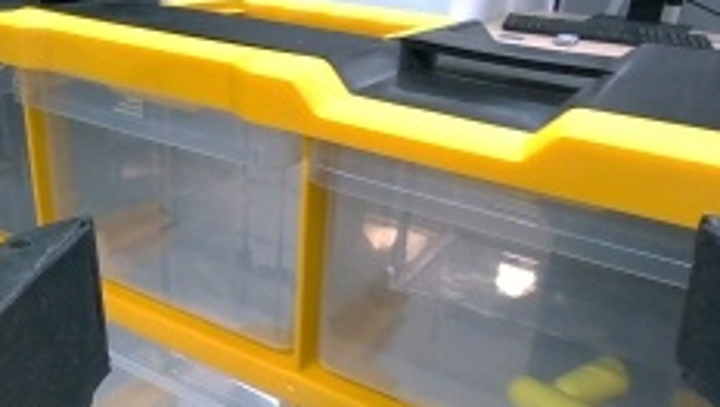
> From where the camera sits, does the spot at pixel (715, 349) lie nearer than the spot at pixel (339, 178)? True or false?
true
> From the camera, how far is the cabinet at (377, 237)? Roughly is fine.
about 191 mm
